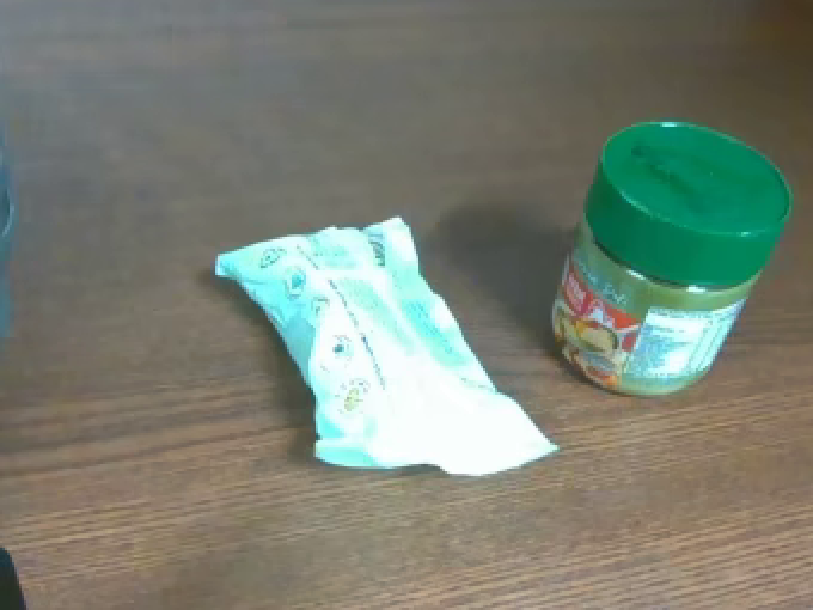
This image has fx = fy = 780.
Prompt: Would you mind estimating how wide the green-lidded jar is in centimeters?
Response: Roughly 6.1 centimetres.

